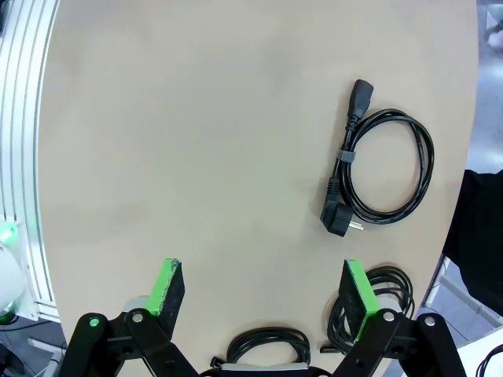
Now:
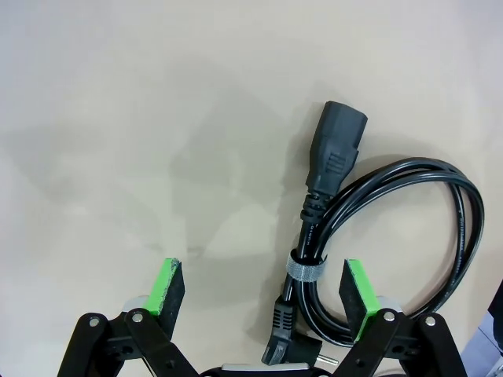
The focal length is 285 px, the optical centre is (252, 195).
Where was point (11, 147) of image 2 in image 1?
[186, 75]
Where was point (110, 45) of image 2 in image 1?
[263, 37]
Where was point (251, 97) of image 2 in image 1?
[325, 74]
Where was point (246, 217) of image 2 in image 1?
[318, 129]
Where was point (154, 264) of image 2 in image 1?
[268, 152]
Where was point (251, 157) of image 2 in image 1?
[323, 100]
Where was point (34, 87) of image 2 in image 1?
[212, 46]
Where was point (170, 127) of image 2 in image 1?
[289, 81]
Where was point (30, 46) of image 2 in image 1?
[210, 23]
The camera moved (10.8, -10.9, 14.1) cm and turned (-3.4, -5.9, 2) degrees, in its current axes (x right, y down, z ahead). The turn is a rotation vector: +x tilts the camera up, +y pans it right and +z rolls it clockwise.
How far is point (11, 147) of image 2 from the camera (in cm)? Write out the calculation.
Match in image 1: (186, 75)
Lens distortion: too large to triangulate
Depth ~ 13.3 cm
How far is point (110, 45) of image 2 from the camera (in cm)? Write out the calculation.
Match in image 1: (263, 37)
Lens distortion: too large to triangulate
Depth ~ 12.2 cm
